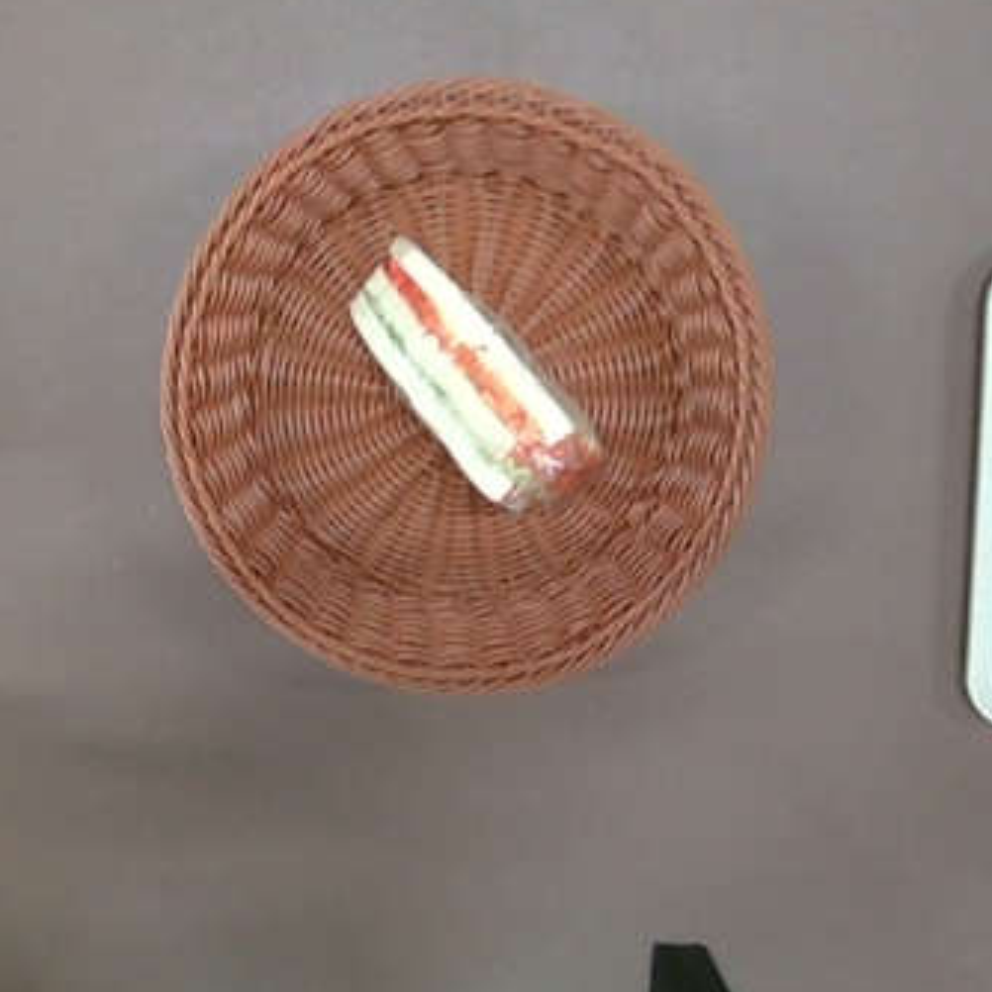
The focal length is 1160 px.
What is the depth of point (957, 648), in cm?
63.4
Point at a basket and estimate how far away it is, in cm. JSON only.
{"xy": [250, 458], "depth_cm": 59.7}
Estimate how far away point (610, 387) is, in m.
0.590
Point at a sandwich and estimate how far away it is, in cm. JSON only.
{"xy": [473, 375], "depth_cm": 49.9}
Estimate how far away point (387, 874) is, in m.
0.680
